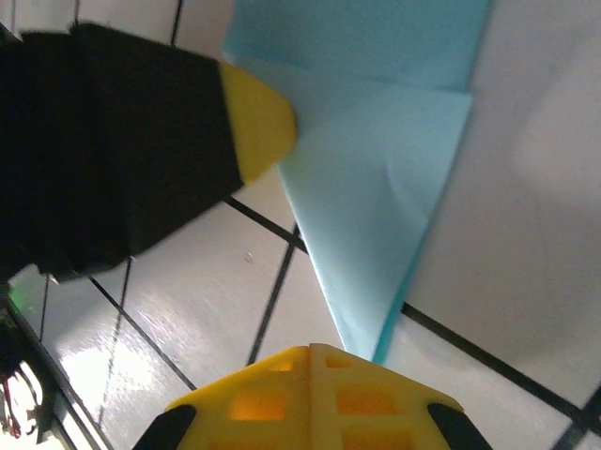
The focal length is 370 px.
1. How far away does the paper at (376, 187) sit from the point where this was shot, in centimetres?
approx. 12.1 centimetres
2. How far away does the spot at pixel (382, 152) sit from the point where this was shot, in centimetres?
approx. 11.9 centimetres
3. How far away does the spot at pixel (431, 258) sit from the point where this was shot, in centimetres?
approx. 11.3 centimetres
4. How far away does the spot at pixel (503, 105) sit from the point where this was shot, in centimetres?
approx. 9.8 centimetres
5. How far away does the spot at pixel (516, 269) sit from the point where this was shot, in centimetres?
approx. 10.0 centimetres
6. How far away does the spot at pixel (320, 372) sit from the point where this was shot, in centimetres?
approx. 7.4 centimetres
